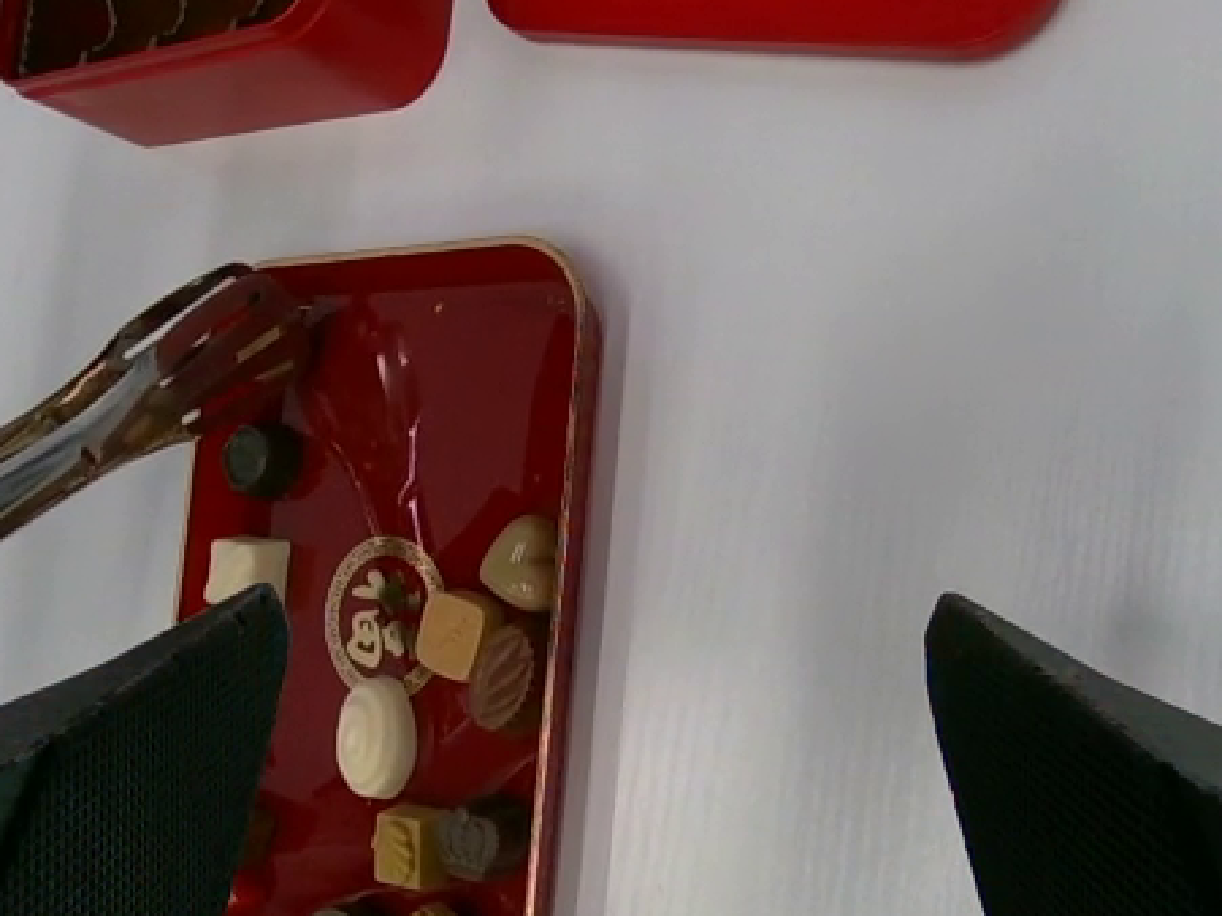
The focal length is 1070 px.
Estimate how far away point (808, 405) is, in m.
0.286
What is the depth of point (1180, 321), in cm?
24.1
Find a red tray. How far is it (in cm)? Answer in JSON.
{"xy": [440, 407], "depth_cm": 35.0}
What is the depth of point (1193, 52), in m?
0.245
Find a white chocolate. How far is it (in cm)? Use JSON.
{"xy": [242, 559], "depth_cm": 37.2}
